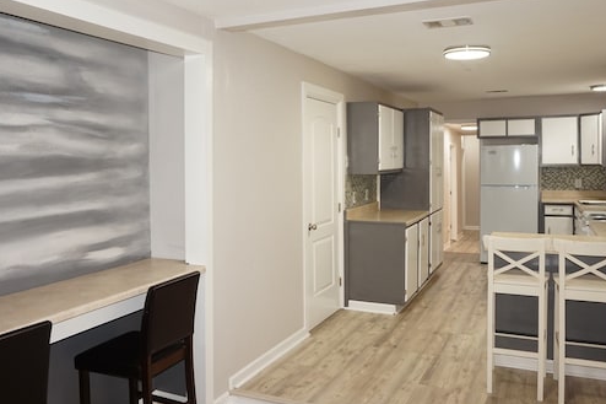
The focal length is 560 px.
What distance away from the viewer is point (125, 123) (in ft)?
10.9

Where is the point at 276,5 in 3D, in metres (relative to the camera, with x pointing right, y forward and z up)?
(-0.15, 3.10, 1.11)

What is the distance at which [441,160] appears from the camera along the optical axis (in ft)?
23.8

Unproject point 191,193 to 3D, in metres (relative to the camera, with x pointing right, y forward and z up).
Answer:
(-0.68, 3.37, 0.05)

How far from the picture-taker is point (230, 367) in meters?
3.68

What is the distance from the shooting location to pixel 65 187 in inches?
114

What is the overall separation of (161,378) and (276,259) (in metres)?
1.17

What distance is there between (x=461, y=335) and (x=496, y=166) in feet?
12.1

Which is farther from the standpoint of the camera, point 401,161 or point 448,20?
point 401,161

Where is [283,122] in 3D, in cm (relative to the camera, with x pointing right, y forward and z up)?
(-15, 429, 62)

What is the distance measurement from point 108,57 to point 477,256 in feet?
22.7

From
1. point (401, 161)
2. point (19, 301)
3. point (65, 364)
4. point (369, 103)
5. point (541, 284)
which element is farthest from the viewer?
point (401, 161)

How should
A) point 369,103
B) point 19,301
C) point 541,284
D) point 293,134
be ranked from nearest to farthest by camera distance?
point 19,301, point 541,284, point 293,134, point 369,103

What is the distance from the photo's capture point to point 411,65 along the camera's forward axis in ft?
17.4

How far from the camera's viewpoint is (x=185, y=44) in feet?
10.2

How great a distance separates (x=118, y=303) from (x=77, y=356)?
1.20 ft

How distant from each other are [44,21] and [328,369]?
2952 mm

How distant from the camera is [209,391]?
11.2 feet

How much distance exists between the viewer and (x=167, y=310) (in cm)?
273

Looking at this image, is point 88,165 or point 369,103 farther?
point 369,103

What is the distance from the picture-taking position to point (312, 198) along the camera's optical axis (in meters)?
4.88

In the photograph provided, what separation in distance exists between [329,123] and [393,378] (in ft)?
7.84
